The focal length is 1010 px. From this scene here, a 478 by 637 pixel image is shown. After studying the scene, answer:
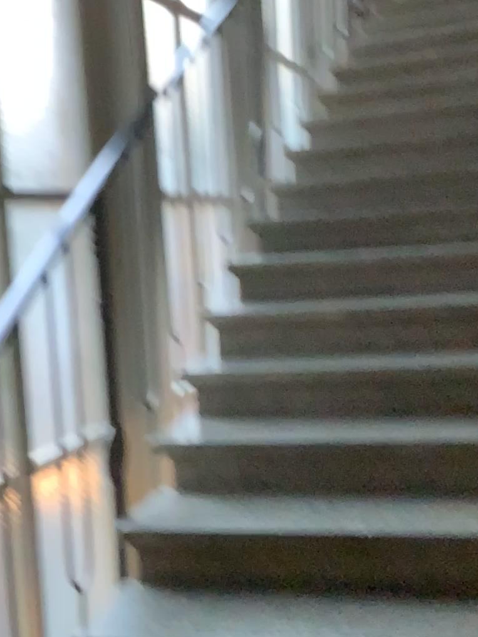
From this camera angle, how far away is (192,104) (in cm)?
393

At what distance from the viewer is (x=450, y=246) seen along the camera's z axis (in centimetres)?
367

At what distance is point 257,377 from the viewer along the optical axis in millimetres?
3282

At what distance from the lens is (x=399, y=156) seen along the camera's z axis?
14.3 feet

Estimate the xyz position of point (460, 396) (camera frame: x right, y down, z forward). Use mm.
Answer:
(637, 223, 2938)

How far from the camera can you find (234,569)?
8.46 feet

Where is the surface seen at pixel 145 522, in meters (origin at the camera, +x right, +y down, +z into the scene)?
(-0.25, 0.53, 2.67)

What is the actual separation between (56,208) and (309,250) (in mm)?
1104

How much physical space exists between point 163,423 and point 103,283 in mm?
563

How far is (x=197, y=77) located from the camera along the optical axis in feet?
13.0

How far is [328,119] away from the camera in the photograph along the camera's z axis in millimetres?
4924

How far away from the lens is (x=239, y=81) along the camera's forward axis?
4.62 m

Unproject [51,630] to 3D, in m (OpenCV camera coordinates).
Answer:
(-0.51, 0.85, 2.80)

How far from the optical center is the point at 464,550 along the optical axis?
8.09ft
